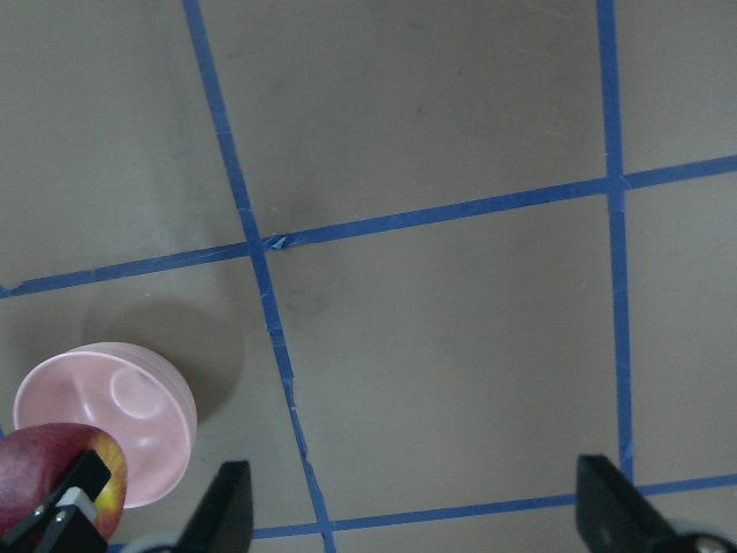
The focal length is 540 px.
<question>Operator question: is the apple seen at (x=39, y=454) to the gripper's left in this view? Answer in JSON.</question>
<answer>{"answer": true}</answer>
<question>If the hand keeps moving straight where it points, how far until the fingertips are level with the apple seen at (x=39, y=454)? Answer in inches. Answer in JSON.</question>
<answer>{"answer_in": 5.0}</answer>
